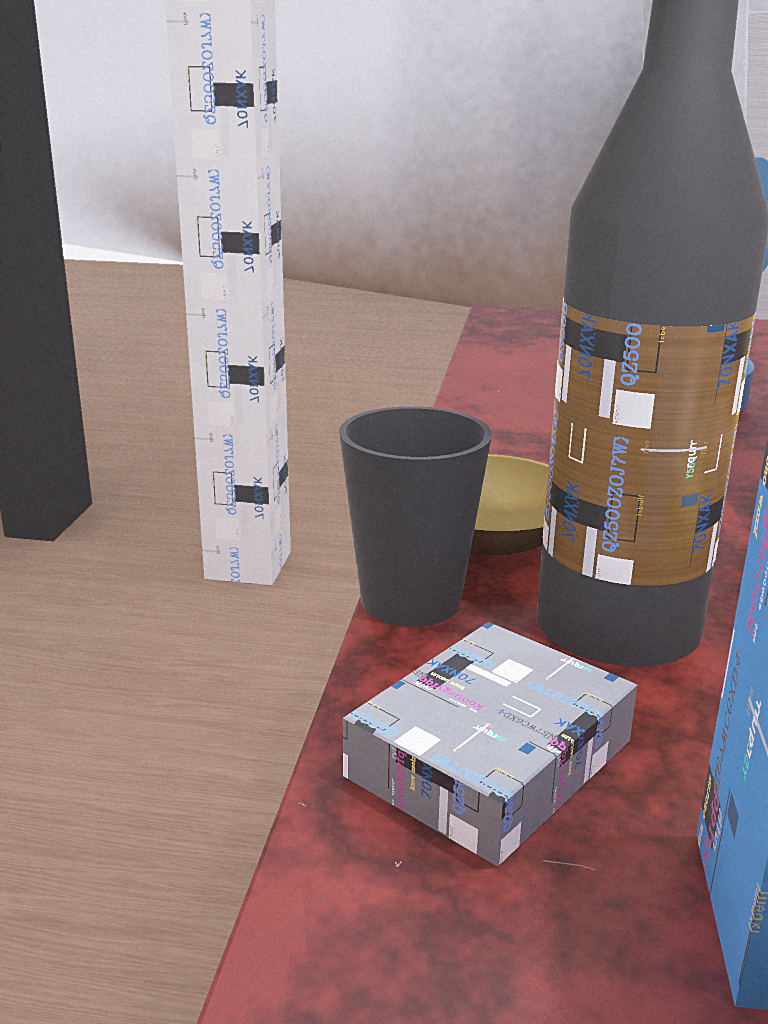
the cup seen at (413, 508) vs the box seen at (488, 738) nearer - The box
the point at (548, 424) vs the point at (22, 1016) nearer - The point at (548, 424)
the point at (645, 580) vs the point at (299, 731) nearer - The point at (645, 580)
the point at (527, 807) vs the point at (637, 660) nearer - The point at (527, 807)
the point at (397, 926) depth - 0.315 m
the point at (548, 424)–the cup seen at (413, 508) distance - 0.309 m
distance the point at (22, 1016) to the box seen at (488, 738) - 1.033 m
